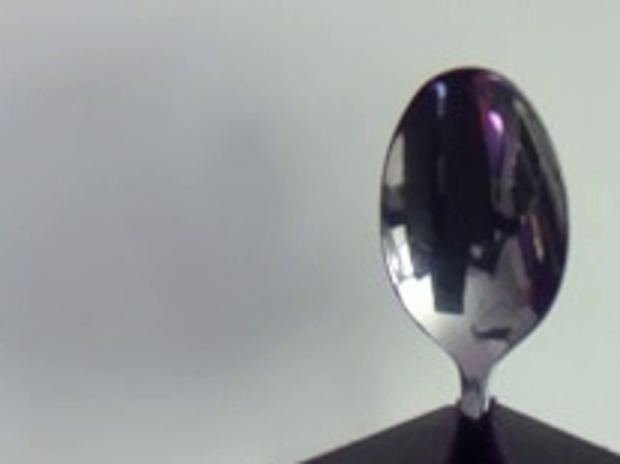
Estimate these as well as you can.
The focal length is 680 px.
[request] From the camera, how far is point (414, 246)?
[reply] 95 mm.
[request] whether point (1, 10) is farther from the viewer than point (333, 336)
(yes/no)
[reply] Yes.
[request] Say whether point (265, 450) sits closer to the lens than point (25, 100) does. (yes/no)
[reply] Yes.
[request] What's the as-the-crow-flies distance from point (414, 246) to point (7, 205)?
[reply] 180 mm.
[request] Could you estimate how far point (7, 205) is from the camera?
[reply] 225 mm.
[request] Is point (339, 243) less than 400 mm from the camera? (yes/no)
[reply] Yes.
